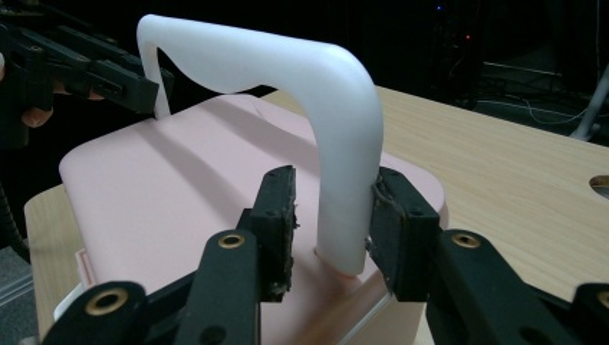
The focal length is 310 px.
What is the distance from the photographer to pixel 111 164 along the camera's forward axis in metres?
0.195

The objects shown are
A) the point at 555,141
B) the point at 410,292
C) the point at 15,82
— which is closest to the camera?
the point at 410,292

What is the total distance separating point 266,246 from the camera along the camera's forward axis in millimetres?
74

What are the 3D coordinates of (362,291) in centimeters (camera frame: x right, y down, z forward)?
(1.8, 3.7, 9.8)

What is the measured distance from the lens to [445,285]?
0.066 metres

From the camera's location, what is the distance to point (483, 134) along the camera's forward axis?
0.443m

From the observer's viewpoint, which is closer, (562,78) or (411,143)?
(411,143)

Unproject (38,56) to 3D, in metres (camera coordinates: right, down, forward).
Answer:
(-0.178, -0.077, 0.208)

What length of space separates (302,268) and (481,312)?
62 mm

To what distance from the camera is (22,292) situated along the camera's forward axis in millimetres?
1012

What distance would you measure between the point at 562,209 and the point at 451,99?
5.245 feet

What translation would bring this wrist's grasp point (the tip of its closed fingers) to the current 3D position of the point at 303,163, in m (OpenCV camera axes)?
(-0.009, -0.012, 0.069)

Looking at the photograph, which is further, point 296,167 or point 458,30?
point 458,30

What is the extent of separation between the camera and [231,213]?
5.96 inches

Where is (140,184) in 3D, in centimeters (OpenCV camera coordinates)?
(-9.4, 0.7, 17.9)

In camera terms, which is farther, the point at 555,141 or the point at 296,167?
the point at 555,141

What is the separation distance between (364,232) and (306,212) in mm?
51

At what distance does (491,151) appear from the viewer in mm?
409

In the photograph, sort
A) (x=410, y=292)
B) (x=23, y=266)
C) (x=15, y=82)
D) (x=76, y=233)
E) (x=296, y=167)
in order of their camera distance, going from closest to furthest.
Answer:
(x=410, y=292) → (x=296, y=167) → (x=15, y=82) → (x=76, y=233) → (x=23, y=266)

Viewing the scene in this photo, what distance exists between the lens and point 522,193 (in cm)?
34.3

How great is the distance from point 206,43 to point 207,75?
19 mm

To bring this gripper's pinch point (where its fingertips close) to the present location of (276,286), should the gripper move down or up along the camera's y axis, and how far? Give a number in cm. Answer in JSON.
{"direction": "down", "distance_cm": 2.2}

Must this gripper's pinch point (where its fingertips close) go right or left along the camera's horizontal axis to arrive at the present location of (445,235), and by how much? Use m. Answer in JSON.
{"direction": "right", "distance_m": 0.024}

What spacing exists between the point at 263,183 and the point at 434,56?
180.4 cm

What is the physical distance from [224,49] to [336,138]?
54mm

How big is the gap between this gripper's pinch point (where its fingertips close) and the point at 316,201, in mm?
39

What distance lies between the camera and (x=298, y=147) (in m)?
0.196
